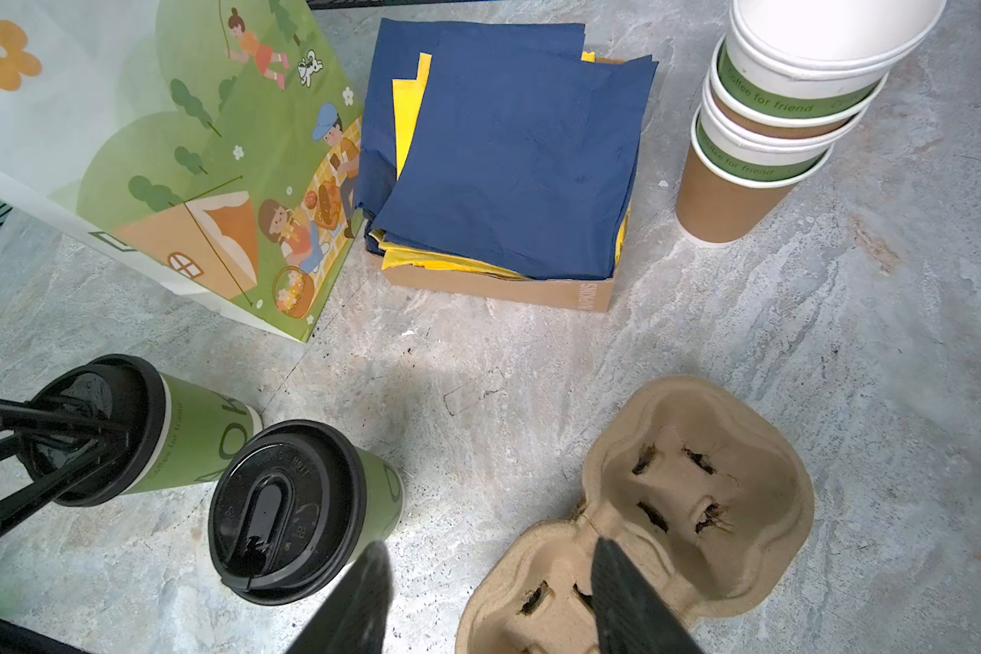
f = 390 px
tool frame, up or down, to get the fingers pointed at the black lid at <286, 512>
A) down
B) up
A
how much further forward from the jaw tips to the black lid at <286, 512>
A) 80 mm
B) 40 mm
A
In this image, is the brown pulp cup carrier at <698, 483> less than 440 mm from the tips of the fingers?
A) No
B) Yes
B
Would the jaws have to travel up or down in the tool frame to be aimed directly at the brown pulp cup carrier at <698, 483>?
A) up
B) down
B
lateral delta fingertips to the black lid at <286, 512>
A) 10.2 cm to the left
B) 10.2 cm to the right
A
